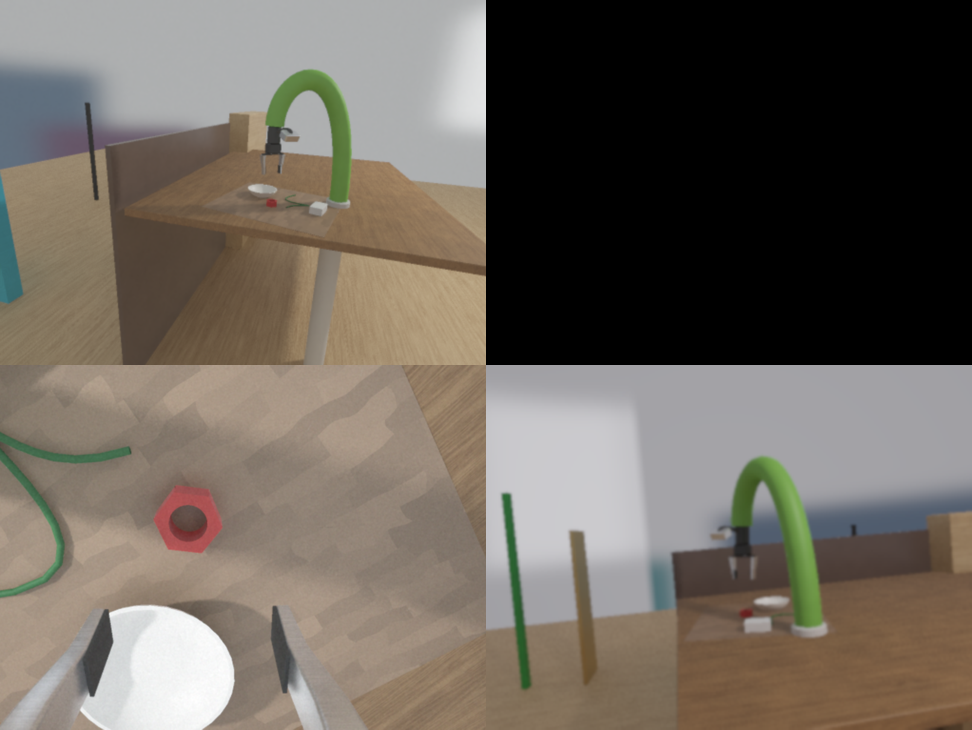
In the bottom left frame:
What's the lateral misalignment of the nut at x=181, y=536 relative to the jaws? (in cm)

Left by 1.2 centimeters

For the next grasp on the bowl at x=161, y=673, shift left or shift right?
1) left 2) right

1) left

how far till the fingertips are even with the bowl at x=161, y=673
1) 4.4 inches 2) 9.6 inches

1) 4.4 inches

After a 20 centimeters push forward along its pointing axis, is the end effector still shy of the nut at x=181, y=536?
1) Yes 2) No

2) No

